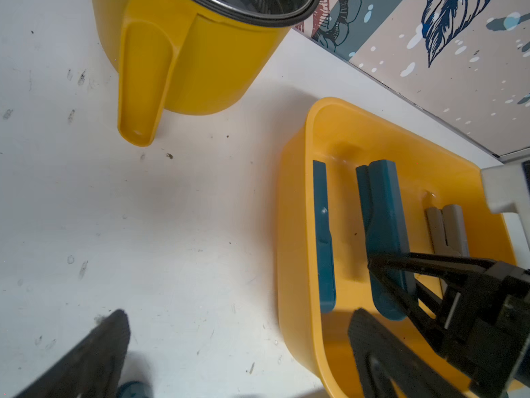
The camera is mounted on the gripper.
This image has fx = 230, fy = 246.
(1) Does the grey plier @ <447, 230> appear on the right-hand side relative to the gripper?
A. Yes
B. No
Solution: A. Yes
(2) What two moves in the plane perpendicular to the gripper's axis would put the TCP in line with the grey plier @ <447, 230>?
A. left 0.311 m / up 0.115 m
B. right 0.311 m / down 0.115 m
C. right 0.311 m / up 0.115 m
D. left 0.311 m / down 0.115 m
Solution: B. right 0.311 m / down 0.115 m
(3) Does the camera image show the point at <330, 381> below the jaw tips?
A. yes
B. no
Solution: A. yes
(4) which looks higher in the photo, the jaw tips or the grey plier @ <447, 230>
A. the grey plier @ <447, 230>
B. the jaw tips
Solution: A. the grey plier @ <447, 230>
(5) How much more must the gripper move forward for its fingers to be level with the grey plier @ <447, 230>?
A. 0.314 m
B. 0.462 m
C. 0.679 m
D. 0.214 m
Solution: D. 0.214 m
